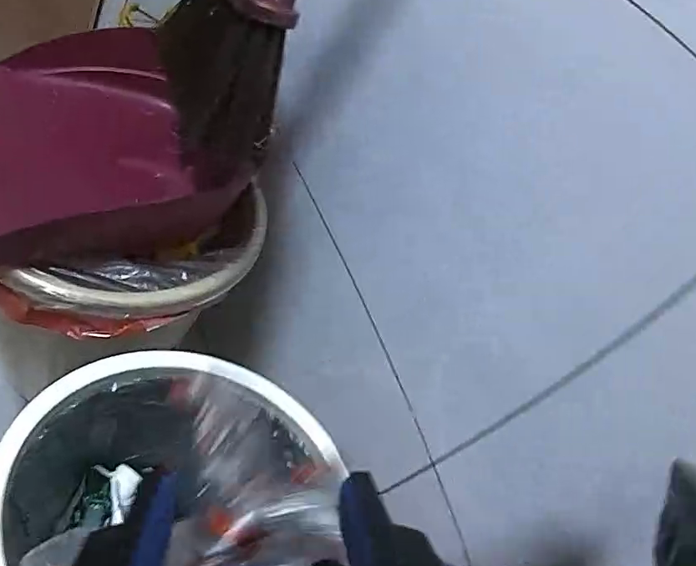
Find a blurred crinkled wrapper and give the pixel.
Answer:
(240,524)

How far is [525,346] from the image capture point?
29.3cm

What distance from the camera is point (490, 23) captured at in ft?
0.996

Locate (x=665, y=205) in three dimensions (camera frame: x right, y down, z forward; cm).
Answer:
(16.2, -4.4, 22.3)

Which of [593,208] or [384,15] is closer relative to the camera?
[593,208]

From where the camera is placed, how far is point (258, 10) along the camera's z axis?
0.836 feet

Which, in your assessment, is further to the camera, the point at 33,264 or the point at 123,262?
the point at 123,262

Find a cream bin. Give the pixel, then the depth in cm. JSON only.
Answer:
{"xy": [98, 330], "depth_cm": 32.2}

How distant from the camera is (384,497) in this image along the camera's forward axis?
38.4 cm

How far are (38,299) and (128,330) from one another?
68 millimetres

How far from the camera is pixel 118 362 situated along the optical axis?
12.11 inches

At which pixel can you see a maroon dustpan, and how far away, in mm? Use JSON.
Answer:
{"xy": [64, 163], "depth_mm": 336}

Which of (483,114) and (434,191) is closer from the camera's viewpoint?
(483,114)

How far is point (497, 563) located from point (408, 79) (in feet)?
1.131

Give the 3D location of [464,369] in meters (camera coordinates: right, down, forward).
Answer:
(0.078, 0.055, 0.330)

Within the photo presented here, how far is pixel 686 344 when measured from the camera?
213mm

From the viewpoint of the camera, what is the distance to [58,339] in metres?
0.362

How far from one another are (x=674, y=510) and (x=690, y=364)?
0.082 meters

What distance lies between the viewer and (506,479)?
29.6 cm

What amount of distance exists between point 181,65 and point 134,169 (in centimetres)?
9.1
